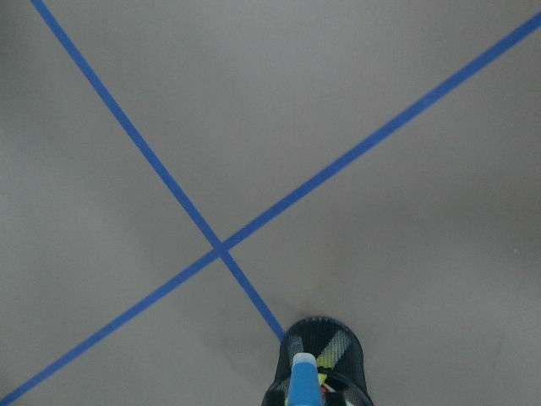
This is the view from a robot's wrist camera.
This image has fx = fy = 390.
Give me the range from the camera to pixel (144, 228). 39.9 centimeters
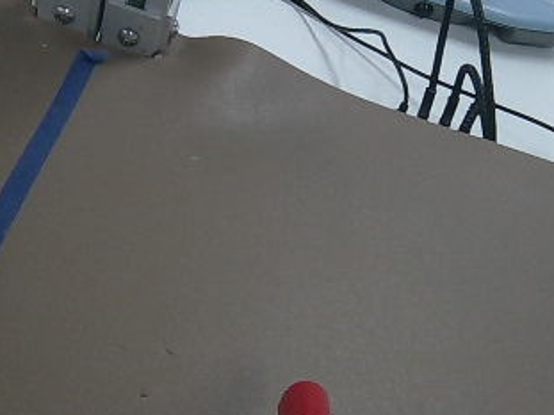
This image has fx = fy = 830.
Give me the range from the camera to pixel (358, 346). 33.8 centimeters
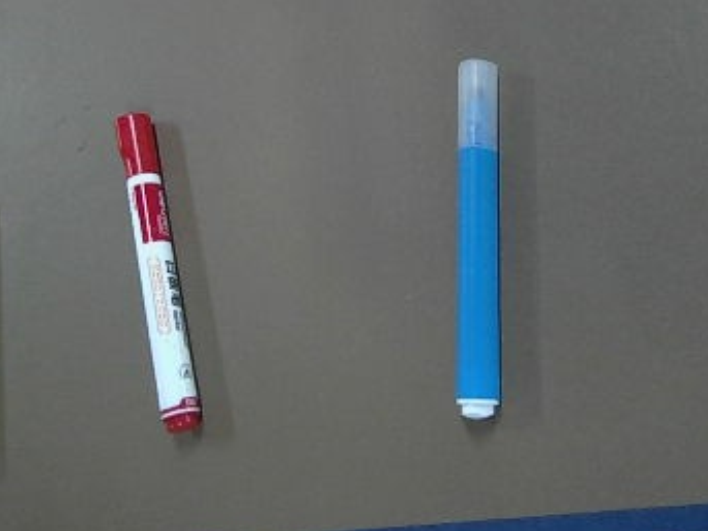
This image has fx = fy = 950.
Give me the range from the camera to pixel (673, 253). 32.7 centimeters
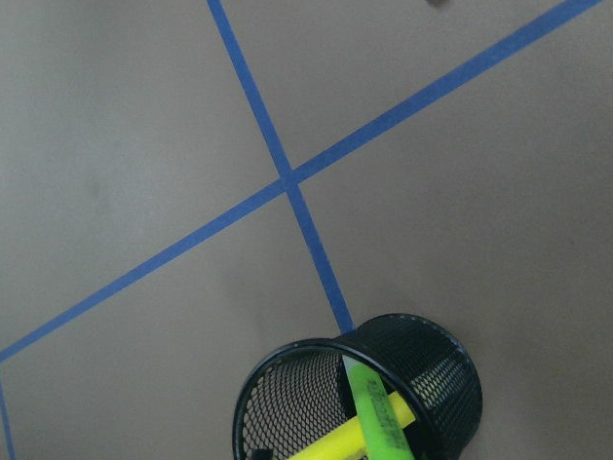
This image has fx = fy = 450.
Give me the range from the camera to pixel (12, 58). 46.7 centimeters
